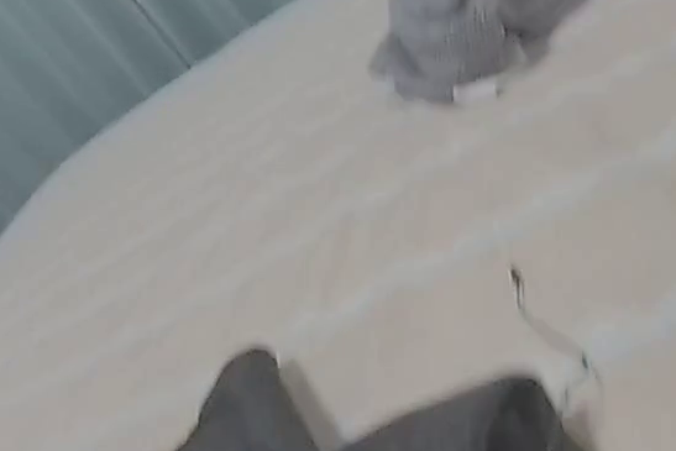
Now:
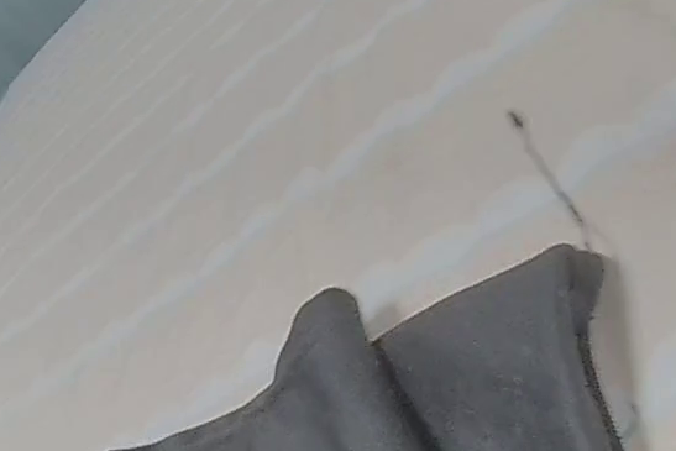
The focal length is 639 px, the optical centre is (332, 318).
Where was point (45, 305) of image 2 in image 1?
[29, 390]
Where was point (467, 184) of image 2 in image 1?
[466, 355]
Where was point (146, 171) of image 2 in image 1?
[157, 276]
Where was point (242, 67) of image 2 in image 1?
[271, 190]
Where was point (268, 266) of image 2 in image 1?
hidden
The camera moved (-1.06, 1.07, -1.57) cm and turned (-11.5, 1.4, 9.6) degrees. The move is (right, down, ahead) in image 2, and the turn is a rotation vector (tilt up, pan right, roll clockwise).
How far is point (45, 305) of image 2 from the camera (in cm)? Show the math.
Match in image 1: (29, 390)
Lens distortion: too large to triangulate
Depth: about 43.3 cm
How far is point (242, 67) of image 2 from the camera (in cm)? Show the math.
Match in image 1: (271, 190)
Lens distortion: too large to triangulate
Depth: about 39.8 cm
